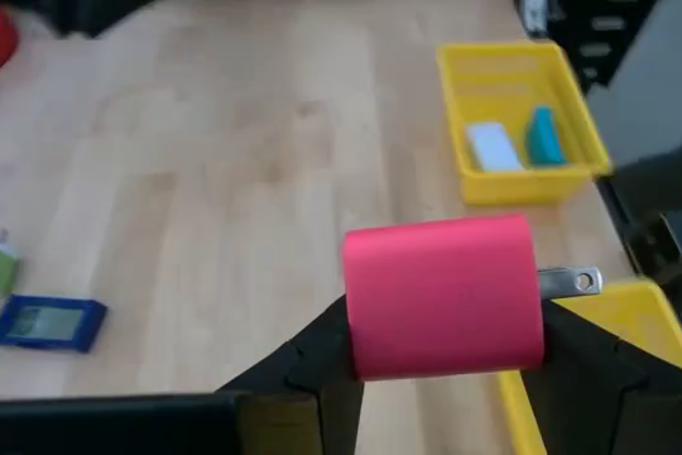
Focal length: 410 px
Any idea how wide the pink-red charger block is?
Answer:
About 0.039 meters.
The pink-red charger block — depth?
Answer:
About 0.083 meters.
